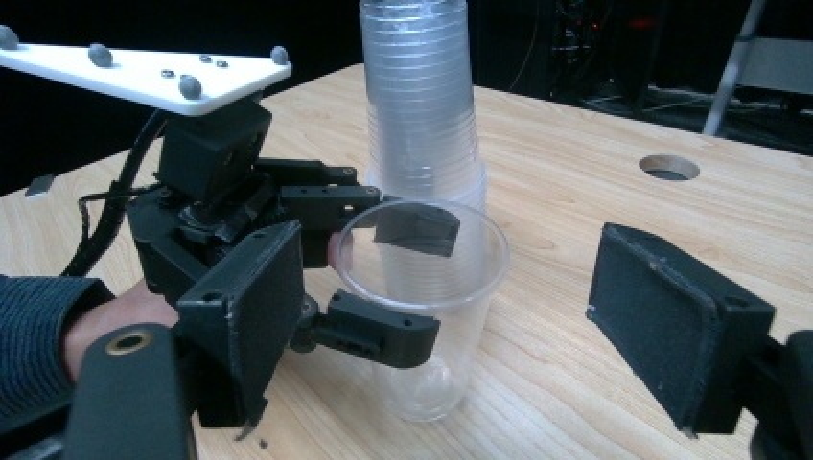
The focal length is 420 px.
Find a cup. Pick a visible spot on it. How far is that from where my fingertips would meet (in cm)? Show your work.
Where the fingertips would meet: at (438, 261), depth ≈ 11.2 cm
Cup: at (422, 250), depth ≈ 20.3 cm
Forward = object depth − fingertip depth = 20.3 − 11.2 = 9.1 cm
Right of the fingertips ≈ 0.0 cm
Down from the fingertips ≈ 0.1 cm
Straight-line distance = √(forward² + right² + down²) = √(9.1² + 0.0² + 0.1²) = 9.1 cm
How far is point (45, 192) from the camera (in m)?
0.459
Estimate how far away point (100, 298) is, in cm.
19.7
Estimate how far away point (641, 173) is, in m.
0.381
